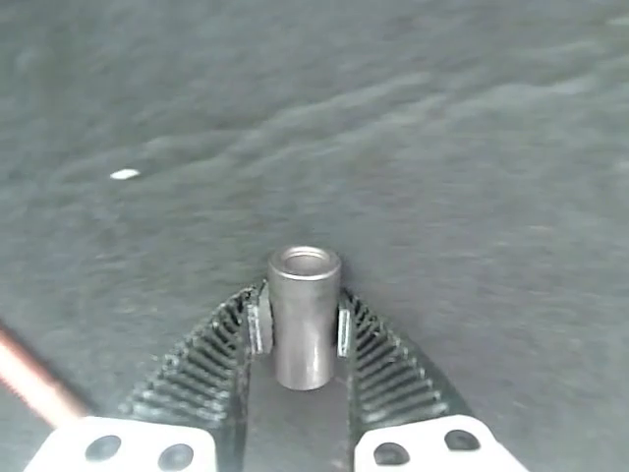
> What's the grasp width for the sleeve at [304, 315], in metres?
That'd be about 0.016 m.
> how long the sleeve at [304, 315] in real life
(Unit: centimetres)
Somewhere around 4.0 cm.
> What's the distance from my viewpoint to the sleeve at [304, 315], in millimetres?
Close to 112 mm.
